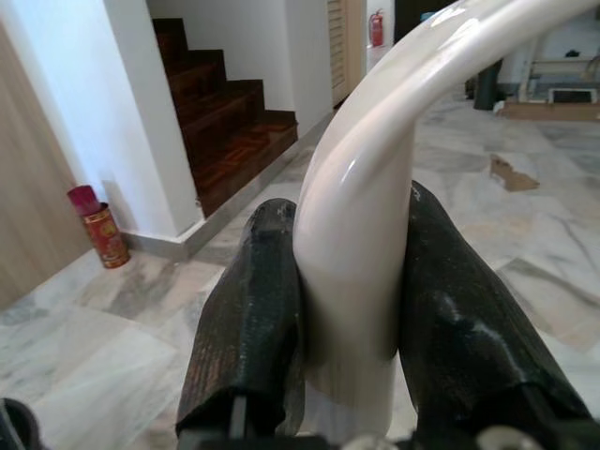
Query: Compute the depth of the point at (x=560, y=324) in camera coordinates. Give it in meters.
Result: About 0.937 meters
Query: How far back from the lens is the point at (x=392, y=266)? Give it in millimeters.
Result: About 63 millimeters
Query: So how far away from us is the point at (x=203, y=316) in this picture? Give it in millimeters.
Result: About 63 millimeters
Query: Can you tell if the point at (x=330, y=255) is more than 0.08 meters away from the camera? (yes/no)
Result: No
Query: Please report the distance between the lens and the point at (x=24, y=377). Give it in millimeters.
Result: About 955 millimeters
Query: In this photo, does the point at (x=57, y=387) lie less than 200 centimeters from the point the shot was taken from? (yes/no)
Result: Yes
